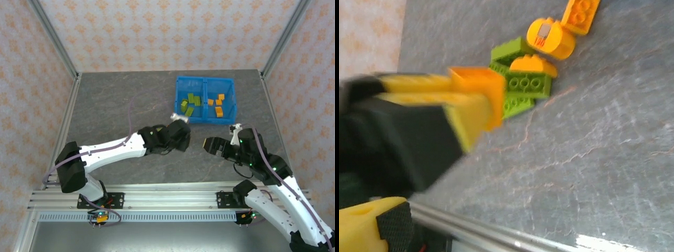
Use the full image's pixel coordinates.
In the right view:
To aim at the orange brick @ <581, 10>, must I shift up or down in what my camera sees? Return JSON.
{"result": "up"}
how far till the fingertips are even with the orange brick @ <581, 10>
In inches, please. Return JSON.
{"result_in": 11.2}
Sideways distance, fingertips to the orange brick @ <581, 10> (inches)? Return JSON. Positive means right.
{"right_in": 1.8}
